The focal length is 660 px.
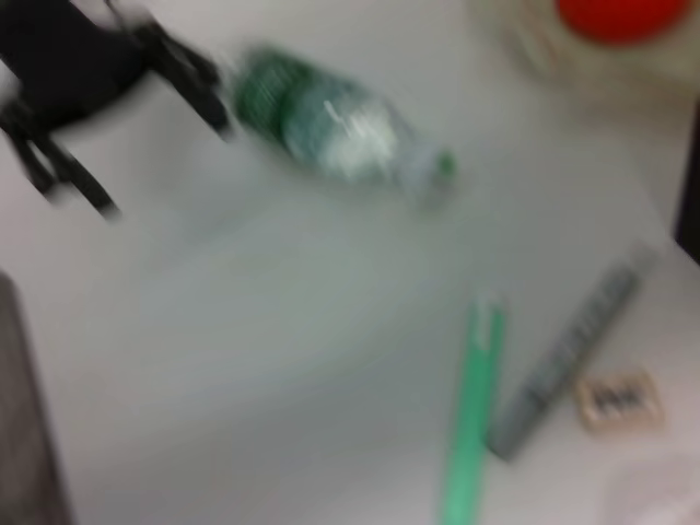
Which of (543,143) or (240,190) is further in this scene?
(240,190)

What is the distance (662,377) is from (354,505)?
15.3 cm

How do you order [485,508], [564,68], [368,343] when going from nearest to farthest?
[485,508] < [368,343] < [564,68]

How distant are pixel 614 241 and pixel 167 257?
0.265 metres

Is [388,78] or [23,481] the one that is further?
[388,78]

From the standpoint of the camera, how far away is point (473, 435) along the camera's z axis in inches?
12.29

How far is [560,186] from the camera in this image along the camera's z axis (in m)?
0.364

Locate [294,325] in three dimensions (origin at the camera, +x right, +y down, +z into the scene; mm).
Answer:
(-35, 34, 371)

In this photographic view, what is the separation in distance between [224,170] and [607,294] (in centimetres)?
25.6

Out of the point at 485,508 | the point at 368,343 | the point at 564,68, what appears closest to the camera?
the point at 485,508

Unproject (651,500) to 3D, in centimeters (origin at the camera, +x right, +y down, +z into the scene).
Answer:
(12.3, 9.9, 28.1)

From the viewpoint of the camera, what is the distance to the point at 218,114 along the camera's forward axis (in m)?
0.336

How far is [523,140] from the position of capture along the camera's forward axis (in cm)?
38.6

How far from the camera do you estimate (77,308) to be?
0.424 metres

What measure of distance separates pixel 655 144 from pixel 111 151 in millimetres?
366

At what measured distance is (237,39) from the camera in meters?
0.511

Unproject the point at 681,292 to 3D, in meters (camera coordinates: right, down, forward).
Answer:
(0.154, 0.014, 0.317)

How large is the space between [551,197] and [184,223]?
0.230m

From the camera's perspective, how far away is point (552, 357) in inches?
12.59

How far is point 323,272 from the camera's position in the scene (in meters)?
0.383

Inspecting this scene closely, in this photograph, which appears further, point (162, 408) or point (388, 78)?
point (388, 78)

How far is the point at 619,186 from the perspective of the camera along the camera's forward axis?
0.353 m

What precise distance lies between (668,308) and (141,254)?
310 millimetres
